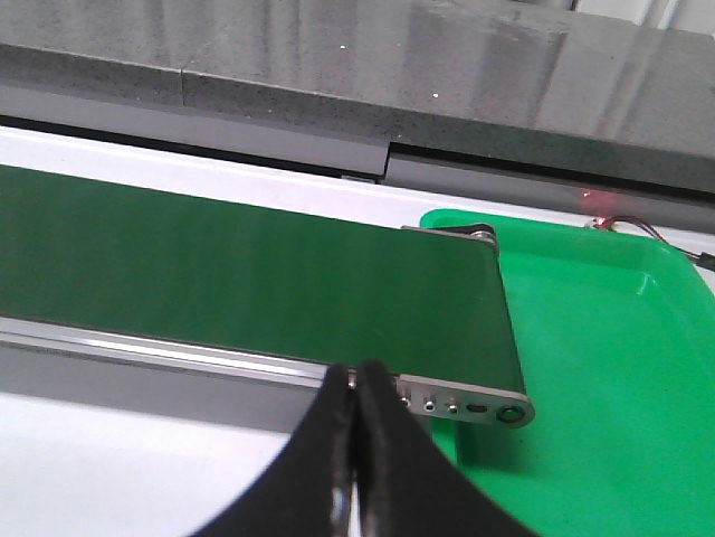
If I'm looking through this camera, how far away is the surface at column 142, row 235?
386 millimeters

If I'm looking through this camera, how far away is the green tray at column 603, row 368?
440 millimeters

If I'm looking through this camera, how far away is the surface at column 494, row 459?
360 millimeters

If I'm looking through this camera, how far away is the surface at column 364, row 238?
419 millimeters

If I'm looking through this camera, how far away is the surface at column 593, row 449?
375 millimeters

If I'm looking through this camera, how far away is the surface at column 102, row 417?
352 millimeters

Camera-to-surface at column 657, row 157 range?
573 millimeters

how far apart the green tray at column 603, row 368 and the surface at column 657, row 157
260 millimeters

